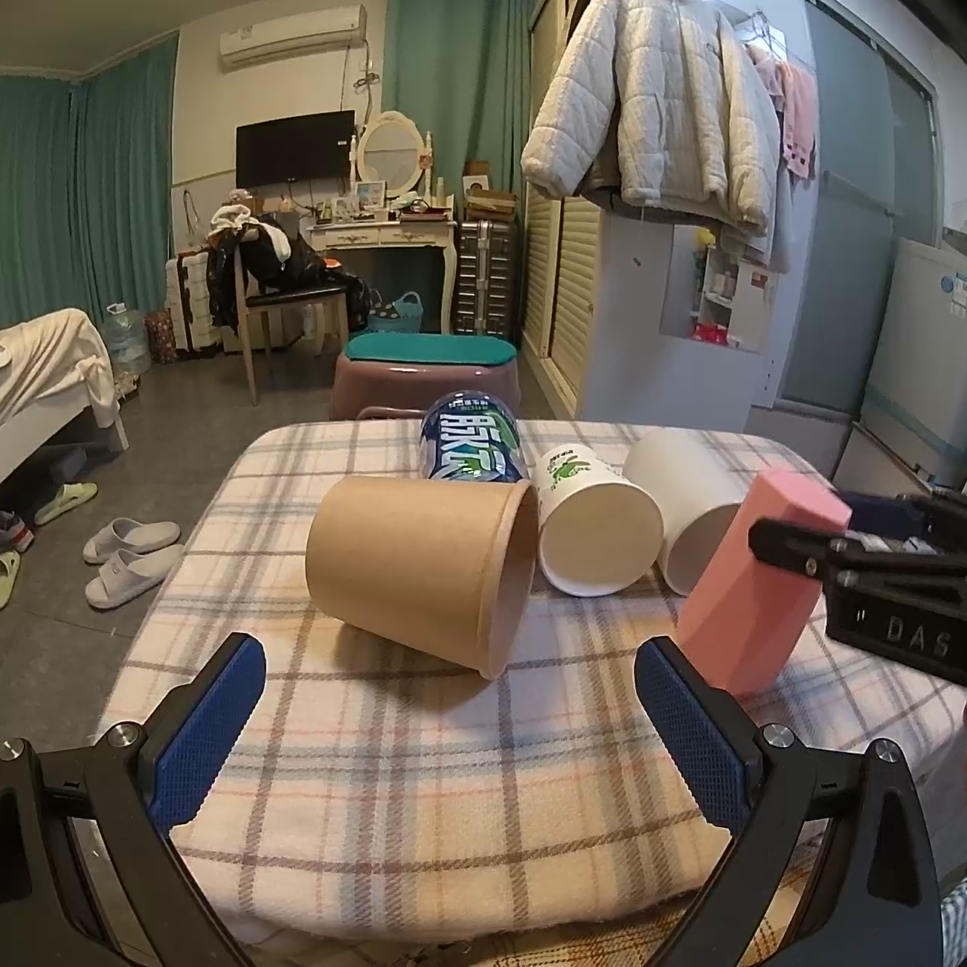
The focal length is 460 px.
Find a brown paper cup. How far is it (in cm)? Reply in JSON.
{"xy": [430, 565], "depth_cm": 17.0}
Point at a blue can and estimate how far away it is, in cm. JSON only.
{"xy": [467, 431], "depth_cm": 27.0}
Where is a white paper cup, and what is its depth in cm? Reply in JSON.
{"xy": [599, 525], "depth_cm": 22.9}
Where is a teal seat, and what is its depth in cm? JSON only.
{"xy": [381, 347], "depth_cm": 78.7}
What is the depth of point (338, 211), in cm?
203.9
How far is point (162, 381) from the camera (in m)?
2.079
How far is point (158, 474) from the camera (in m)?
1.304
